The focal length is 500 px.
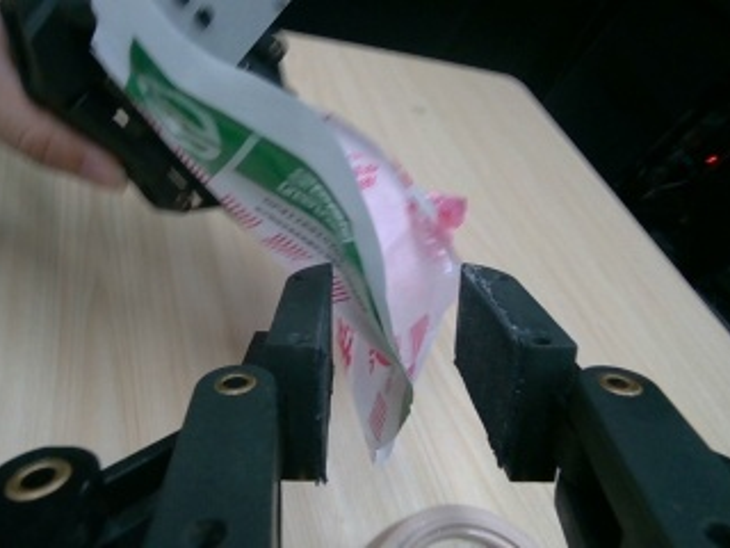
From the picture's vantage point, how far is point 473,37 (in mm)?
1467

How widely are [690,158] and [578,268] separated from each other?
167.3 cm

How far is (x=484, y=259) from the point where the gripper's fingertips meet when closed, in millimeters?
307

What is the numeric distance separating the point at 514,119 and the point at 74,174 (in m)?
0.522

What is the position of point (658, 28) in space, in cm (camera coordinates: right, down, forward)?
(76.6, -64.2, 130.5)

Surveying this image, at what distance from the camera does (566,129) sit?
154.5 cm

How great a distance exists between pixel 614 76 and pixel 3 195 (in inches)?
60.59

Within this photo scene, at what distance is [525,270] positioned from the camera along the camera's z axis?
16.37 inches

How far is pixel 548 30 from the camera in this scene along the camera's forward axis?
4.675ft

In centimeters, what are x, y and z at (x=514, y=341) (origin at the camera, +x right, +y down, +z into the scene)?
(2.2, 1.0, 7.5)

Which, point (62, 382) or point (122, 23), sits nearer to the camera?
point (122, 23)

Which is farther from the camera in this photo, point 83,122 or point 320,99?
point 320,99

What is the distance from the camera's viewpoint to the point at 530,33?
4.718ft

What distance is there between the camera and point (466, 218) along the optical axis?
0.430m

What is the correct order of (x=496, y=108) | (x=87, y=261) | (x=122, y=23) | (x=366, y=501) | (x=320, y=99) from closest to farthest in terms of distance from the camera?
1. (x=122, y=23)
2. (x=366, y=501)
3. (x=87, y=261)
4. (x=320, y=99)
5. (x=496, y=108)

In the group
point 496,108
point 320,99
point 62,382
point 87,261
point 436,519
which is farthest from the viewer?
point 496,108

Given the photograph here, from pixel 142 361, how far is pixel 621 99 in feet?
5.079

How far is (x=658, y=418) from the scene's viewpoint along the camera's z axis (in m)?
0.062

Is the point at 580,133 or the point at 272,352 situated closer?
the point at 272,352

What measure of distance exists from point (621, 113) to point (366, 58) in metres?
1.182

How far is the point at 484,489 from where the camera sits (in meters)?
0.276

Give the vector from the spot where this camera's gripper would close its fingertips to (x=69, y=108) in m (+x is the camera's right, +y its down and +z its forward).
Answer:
(-0.102, -0.060, 0.045)

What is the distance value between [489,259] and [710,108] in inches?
68.72

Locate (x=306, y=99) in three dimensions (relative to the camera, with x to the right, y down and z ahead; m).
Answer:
(-0.053, -0.160, 0.451)

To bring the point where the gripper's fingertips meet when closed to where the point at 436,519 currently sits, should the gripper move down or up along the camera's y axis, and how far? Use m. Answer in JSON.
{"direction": "down", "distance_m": 0.071}

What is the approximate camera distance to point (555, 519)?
0.281 meters

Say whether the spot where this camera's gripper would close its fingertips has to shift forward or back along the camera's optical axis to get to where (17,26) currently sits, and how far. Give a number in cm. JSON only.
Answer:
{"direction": "forward", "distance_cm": 4.0}
